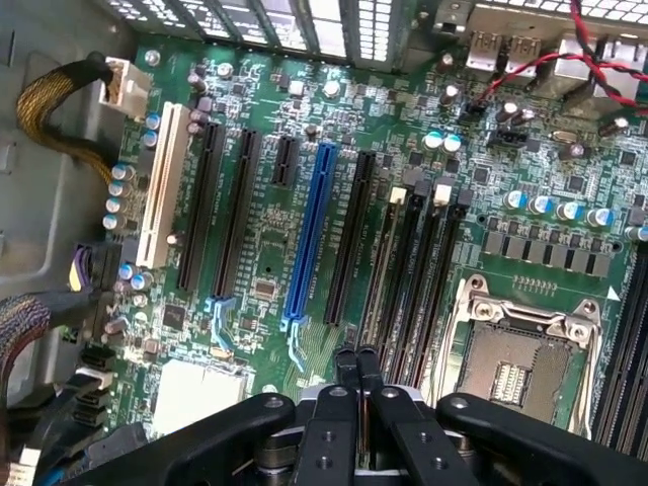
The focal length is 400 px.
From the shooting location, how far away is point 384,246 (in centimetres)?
20.4

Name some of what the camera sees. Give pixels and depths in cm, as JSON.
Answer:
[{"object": "bare CPU socket", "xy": [521, 348], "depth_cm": 19.9}]

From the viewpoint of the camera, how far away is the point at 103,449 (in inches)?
6.68

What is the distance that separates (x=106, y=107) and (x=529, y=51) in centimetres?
21.1

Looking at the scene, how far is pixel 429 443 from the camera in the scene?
82 millimetres

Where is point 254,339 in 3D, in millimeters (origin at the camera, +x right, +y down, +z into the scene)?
(-37, 50, 217)

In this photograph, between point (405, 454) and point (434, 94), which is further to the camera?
point (434, 94)

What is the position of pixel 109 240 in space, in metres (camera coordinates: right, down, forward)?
(-0.120, -0.004, 0.222)

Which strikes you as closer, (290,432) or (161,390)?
(290,432)

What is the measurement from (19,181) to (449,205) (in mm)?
197

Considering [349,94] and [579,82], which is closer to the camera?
[579,82]

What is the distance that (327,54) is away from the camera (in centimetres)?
19.9

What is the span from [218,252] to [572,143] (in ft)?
0.606

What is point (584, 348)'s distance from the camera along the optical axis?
197mm

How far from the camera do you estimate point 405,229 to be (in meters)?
0.201

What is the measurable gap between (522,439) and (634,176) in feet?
0.556

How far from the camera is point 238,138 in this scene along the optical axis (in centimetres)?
21.2

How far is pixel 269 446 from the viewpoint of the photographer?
9.6 centimetres
